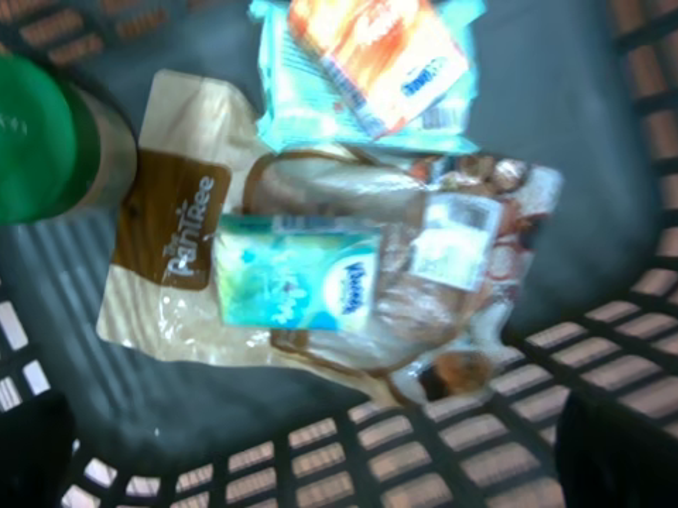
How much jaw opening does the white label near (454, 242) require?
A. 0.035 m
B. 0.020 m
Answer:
A. 0.035 m
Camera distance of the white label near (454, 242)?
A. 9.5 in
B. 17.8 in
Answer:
A. 9.5 in
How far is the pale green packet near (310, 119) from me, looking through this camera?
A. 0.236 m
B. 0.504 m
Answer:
A. 0.236 m
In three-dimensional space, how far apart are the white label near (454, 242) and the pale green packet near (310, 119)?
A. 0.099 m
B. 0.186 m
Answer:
A. 0.099 m
